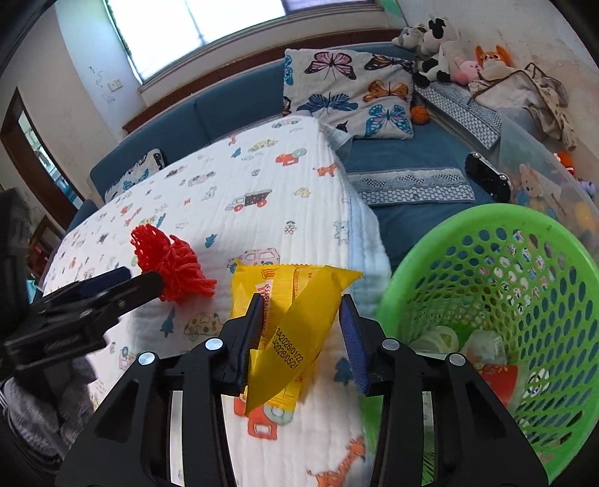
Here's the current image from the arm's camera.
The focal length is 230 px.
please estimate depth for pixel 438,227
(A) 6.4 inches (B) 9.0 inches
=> (A) 6.4 inches
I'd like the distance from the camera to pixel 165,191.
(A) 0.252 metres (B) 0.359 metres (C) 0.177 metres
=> (B) 0.359 metres
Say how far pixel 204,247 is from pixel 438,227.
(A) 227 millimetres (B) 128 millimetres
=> (A) 227 millimetres
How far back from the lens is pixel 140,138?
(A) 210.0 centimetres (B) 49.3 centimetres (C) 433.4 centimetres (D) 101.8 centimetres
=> (D) 101.8 centimetres
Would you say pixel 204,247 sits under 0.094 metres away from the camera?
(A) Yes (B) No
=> (B) No
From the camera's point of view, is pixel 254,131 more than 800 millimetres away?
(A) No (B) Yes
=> (A) No
